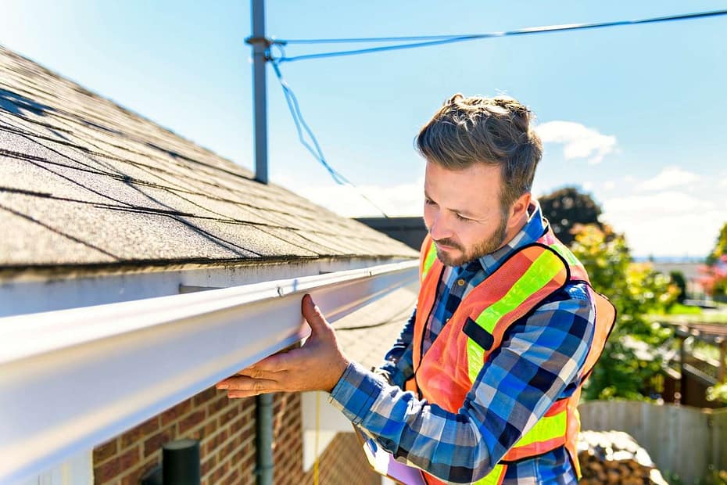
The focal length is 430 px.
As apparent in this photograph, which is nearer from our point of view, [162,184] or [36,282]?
[36,282]

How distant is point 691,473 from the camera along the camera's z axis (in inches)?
249

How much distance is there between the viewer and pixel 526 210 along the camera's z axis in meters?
1.56

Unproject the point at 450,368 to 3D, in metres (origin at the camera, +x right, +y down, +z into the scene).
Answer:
(0.30, 0.43, 1.49)

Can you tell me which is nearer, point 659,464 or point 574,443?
point 574,443

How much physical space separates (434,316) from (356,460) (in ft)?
21.6

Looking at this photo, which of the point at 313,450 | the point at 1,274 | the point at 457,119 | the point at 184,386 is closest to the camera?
the point at 1,274

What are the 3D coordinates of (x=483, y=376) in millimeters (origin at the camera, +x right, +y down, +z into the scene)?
(335, 374, 1208)

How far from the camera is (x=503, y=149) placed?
4.50ft

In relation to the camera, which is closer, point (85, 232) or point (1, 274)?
point (1, 274)

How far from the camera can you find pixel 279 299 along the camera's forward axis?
3.47 ft

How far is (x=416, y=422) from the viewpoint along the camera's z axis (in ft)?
3.88

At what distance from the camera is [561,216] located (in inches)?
1137

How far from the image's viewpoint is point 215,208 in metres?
1.69

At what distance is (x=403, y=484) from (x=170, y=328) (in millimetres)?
1326

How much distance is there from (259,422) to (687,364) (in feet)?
32.9

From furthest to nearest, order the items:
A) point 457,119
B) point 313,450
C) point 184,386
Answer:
point 313,450 > point 457,119 > point 184,386

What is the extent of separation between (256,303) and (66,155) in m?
0.87

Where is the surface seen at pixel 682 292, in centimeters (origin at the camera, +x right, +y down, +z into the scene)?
(2065, 326, 2800)

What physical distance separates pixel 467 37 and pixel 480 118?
319cm

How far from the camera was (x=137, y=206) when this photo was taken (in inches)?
44.1

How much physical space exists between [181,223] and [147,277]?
0.41m

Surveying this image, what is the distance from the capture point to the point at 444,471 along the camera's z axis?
1162mm
